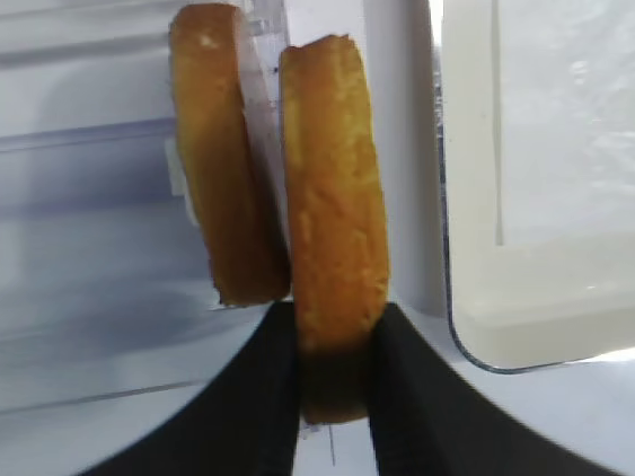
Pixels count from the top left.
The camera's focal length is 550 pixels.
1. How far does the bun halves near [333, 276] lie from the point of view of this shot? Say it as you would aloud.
ten centimetres
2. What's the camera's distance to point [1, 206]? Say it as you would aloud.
twenty-three centimetres
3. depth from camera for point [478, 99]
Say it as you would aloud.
twenty-three centimetres
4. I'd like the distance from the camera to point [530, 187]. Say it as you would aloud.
twenty-five centimetres
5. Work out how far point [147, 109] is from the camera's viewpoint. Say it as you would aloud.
twenty-three centimetres
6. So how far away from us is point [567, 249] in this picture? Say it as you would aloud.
twenty-five centimetres
